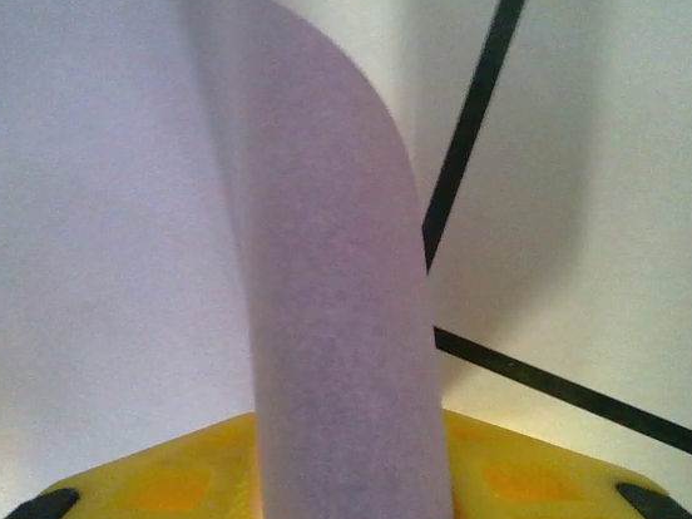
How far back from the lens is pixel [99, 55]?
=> It's 103 mm away.
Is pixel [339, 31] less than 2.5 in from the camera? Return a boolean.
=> false
